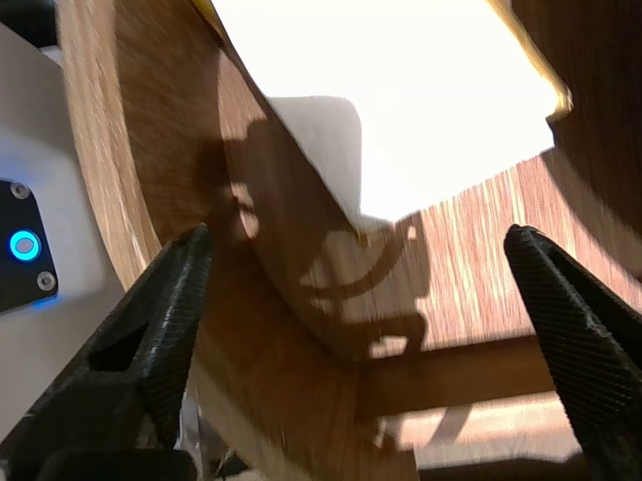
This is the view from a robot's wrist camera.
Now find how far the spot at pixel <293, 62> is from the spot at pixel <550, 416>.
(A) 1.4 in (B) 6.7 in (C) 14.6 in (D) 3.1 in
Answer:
(B) 6.7 in
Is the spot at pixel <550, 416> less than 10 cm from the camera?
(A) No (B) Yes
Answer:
(A) No
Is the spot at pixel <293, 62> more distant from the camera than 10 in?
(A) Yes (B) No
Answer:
(B) No
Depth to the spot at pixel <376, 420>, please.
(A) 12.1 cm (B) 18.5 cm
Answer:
(B) 18.5 cm
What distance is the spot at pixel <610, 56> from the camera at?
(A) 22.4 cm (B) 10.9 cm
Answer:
(A) 22.4 cm
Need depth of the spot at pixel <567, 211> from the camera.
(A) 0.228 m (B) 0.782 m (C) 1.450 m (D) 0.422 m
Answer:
(A) 0.228 m
